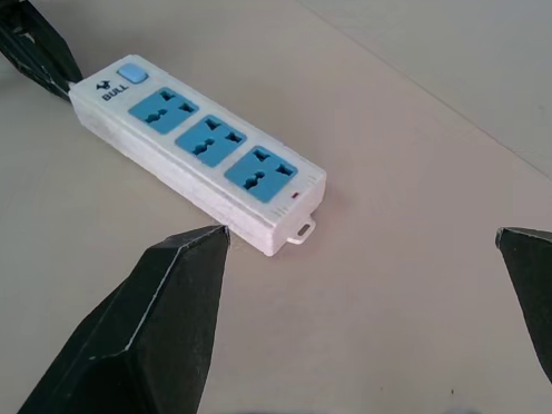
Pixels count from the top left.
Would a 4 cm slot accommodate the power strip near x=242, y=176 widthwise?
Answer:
no
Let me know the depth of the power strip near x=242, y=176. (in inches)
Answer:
The camera is 10.3 in from the power strip near x=242, y=176.
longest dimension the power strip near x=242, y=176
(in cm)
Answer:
Best guess, 17.8 cm.
